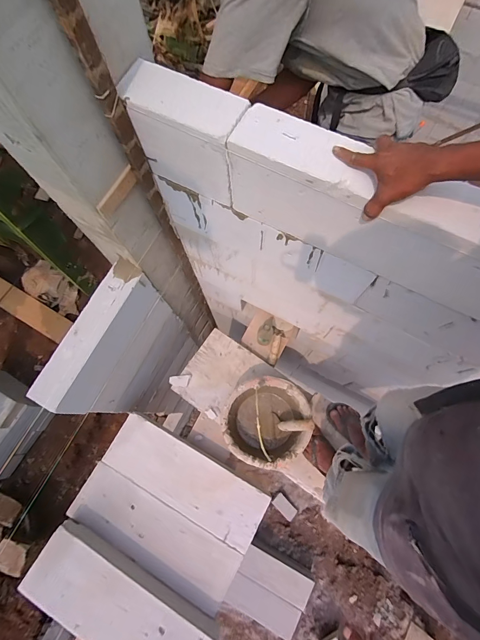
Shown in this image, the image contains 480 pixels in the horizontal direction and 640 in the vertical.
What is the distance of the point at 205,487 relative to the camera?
121.9 centimetres

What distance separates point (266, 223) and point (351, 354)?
746mm

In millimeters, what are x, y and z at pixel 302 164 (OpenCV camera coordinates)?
(105, -265, 563)

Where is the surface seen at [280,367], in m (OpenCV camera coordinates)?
(0.310, 0.364, 2.545)

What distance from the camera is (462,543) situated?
34.7 cm

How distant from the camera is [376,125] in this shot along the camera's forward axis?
84.2cm

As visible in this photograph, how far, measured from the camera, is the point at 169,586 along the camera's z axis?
1126 millimetres

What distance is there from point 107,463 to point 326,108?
1.41 meters

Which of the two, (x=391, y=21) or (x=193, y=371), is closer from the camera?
(x=391, y=21)

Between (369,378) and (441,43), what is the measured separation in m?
1.16

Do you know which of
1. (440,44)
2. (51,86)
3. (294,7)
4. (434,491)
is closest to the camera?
(434,491)

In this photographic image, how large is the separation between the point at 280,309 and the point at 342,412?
45.6 centimetres

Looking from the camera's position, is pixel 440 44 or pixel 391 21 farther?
pixel 440 44

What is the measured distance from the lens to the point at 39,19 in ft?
1.52

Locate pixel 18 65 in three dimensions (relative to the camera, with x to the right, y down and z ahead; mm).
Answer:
(-314, -361, 469)

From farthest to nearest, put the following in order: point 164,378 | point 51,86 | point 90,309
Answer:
1. point 164,378
2. point 90,309
3. point 51,86

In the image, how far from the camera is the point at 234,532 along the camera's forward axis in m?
1.20

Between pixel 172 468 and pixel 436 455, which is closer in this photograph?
pixel 436 455

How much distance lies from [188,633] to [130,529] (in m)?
0.36

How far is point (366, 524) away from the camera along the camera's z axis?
0.54 metres

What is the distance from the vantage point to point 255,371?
1.38 meters

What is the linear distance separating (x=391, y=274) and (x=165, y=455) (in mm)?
1010

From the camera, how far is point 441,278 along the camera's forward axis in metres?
0.63
